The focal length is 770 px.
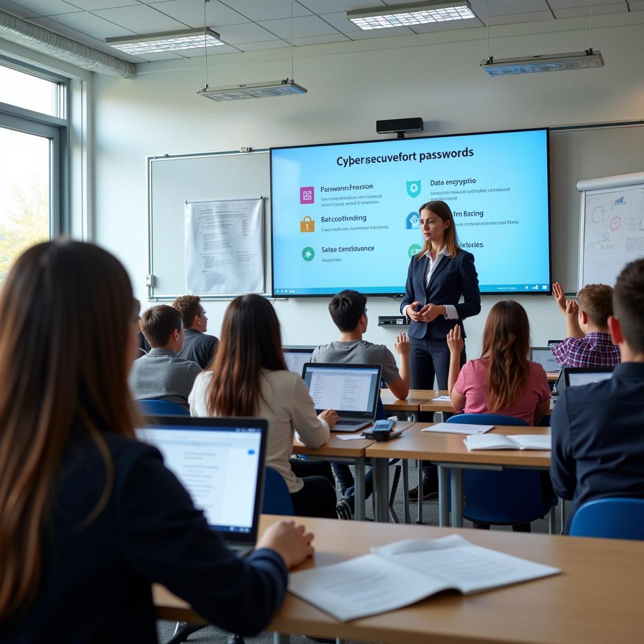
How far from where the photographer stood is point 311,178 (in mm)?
6828

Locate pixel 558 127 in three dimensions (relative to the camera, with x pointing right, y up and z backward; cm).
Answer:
(187, 154, -611)

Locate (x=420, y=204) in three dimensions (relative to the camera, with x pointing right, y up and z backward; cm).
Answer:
(83, 99, -650)

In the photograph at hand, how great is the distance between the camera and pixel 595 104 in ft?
19.7

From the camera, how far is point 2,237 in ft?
22.5

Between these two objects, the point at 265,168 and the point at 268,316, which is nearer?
the point at 268,316

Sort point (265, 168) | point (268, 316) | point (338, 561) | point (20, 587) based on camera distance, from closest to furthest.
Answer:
1. point (20, 587)
2. point (338, 561)
3. point (268, 316)
4. point (265, 168)

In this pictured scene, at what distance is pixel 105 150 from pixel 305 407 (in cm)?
577

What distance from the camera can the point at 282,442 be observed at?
8.55 ft

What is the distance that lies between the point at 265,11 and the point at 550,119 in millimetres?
2410

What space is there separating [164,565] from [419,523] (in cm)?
356

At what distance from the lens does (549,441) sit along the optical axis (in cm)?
277

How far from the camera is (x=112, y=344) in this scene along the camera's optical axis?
40.8 inches

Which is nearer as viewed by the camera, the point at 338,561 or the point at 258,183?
the point at 338,561

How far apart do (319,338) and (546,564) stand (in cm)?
553

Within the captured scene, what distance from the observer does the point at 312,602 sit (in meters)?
1.29

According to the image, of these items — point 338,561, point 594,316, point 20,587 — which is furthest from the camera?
point 594,316

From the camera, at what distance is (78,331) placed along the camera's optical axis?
1003 mm

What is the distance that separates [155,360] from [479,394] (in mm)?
1461

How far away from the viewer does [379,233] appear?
6.64m

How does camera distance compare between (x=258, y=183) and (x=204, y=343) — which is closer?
(x=204, y=343)

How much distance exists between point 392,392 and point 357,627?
2.93 metres

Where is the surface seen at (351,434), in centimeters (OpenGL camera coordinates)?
(12, -47, -318)
